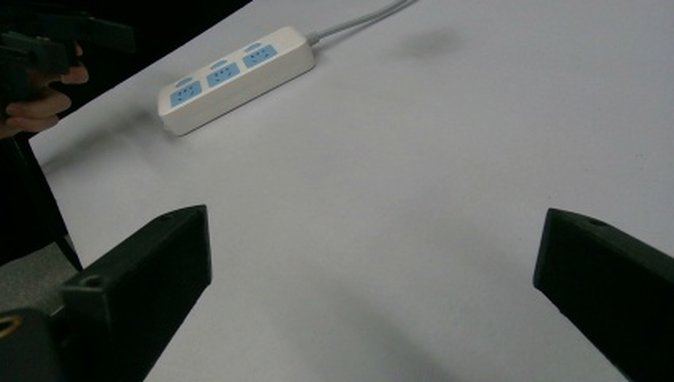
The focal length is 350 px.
strip (x, y)	<229, 75>
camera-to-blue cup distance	Not in frame.
